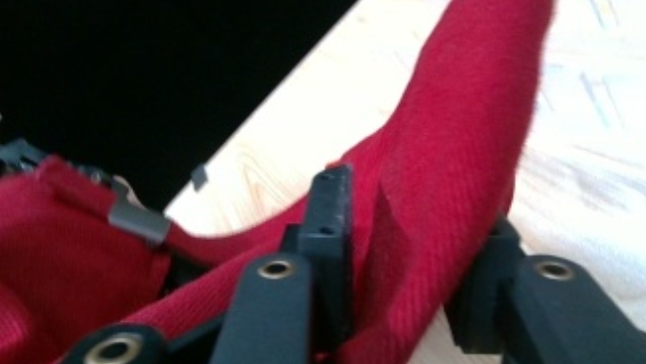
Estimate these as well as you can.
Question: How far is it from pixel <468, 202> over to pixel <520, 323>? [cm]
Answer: 2.2 cm

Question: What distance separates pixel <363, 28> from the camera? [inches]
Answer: 19.7 in

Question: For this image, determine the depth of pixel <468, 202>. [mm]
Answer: 75 mm

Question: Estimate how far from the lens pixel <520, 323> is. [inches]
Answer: 2.5 in

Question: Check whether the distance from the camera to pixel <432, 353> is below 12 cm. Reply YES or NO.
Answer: NO

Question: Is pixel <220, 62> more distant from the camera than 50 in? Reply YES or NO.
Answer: NO

